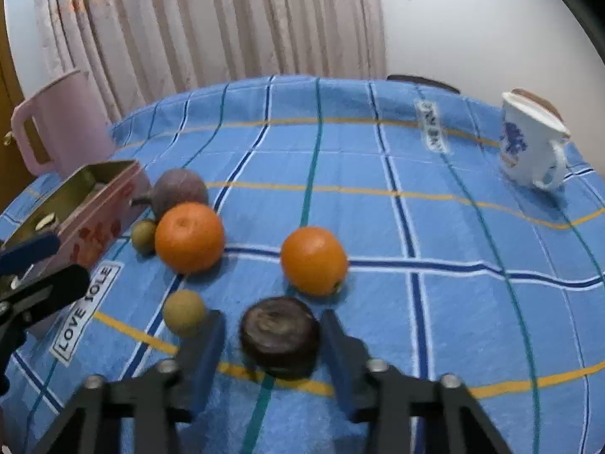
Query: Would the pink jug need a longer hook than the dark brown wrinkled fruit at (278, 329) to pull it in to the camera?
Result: yes
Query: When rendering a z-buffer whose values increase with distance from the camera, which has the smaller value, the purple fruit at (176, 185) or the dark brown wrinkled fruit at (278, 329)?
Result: the dark brown wrinkled fruit
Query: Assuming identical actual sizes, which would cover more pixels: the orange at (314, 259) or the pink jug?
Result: the orange
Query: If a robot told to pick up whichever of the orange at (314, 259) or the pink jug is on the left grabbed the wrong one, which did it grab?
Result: the orange
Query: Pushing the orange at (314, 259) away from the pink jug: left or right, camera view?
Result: right
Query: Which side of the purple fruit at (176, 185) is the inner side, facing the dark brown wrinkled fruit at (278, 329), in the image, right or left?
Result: right
